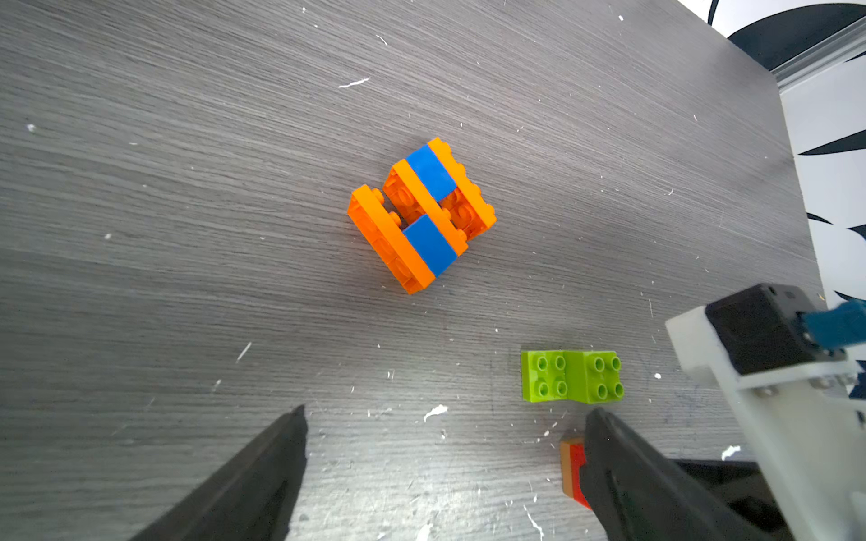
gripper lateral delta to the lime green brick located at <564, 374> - 9.1 centimetres to the right.
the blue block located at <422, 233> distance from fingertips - 10.4 centimetres.
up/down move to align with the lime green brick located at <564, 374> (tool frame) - 8.0 centimetres down.
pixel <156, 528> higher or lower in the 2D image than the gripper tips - Lower.
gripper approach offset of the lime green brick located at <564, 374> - 9.8 centimetres.
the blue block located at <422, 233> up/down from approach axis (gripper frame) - 2.2 centimetres up.
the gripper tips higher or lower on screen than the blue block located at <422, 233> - Lower.
